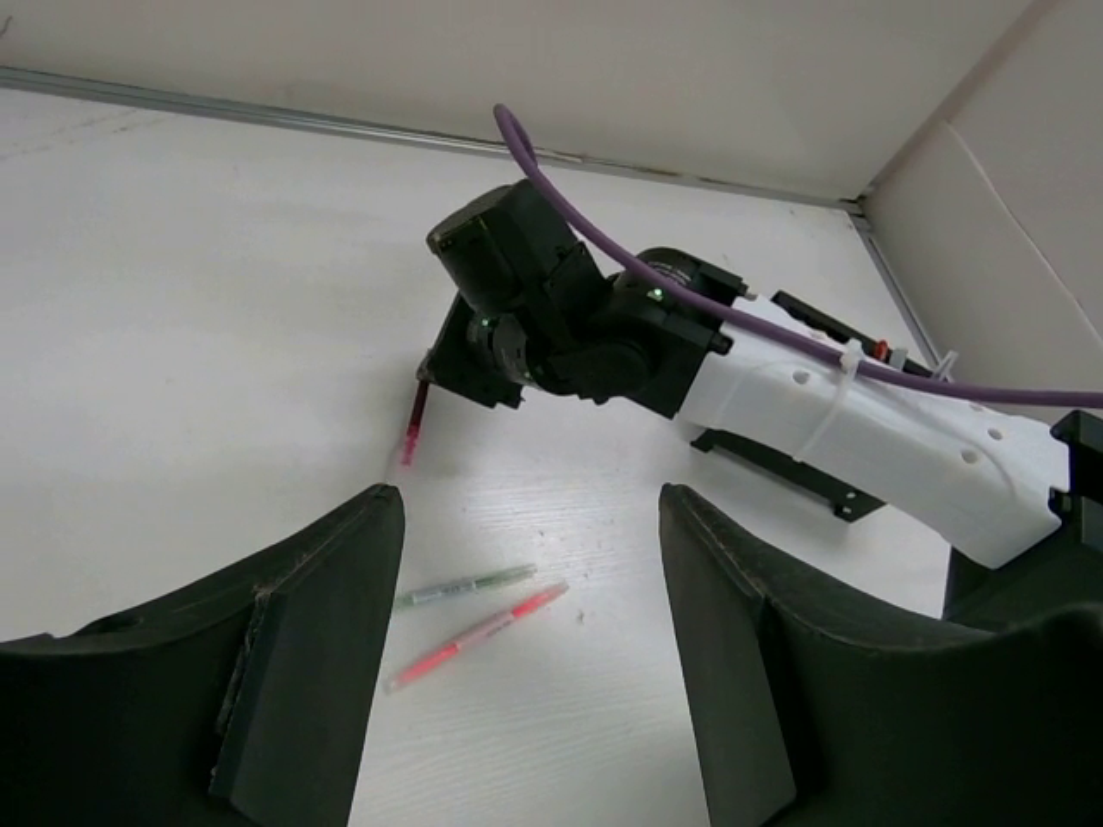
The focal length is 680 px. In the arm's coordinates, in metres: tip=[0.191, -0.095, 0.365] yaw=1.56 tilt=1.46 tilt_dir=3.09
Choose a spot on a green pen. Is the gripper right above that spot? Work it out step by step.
Green pen: at (510, 576)
Where the gripper would land: (366, 725)
Offset right in the image ≈ 0.094 m
Offset up in the image ≈ 0.112 m
Image right, in the arm's axes = (cos(yaw), sin(yaw)) = (cos(1.56), sin(1.56)) = (0.011, 1.000)
Image up, in the arm's axes = (-sin(yaw), cos(yaw)) = (-1.000, 0.011)
Move = offset right × image right + offset up × image up = 0.094 × (0.011, 1.000) + 0.112 × (-1.000, 0.011) = (-0.111, 0.095) m
Goal = tip + move = (0.191, -0.095) + (-0.111, 0.095) = (0.080, 0.000) m
Length of the move = √((-0.111)² + 0.095²) = 0.146 m
Lined up (within 0.02 m)? 0.146 ≥ 0.02, so no
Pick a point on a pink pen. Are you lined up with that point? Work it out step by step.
Pink pen: at (479, 633)
Where the gripper would land: (366, 725)
Offset right in the image ≈ 0.072 m
Offset up in the image ≈ 0.066 m
Image right, in the arm's axes = (cos(yaw), sin(yaw)) = (cos(1.56), sin(1.56)) = (0.011, 1.000)
Image up, in the arm's axes = (-sin(yaw), cos(yaw)) = (-1.000, 0.011)
Move = offset right × image right + offset up × image up = 0.072 × (0.011, 1.000) + 0.066 × (-1.000, 0.011) = (-0.065, 0.073) m
Goal = tip + move = (0.191, -0.095) + (-0.065, 0.073) = (0.126, -0.022) m
Length of the move = √((-0.065)² + 0.073²) = 0.098 m
Lined up (within 0.02 m)? 0.098 ≥ 0.02, so no
